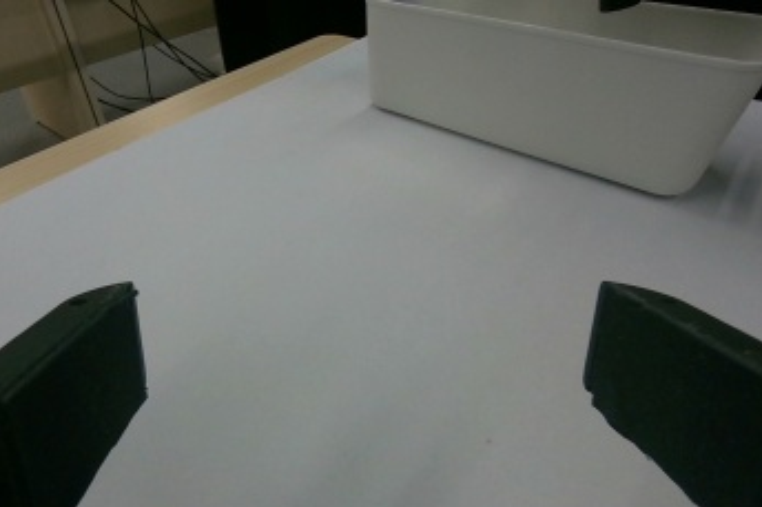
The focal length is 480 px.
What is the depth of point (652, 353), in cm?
7.9
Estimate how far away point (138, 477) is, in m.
0.193
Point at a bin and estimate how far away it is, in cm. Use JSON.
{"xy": [565, 89], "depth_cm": 32.0}
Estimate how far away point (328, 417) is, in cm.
21.3
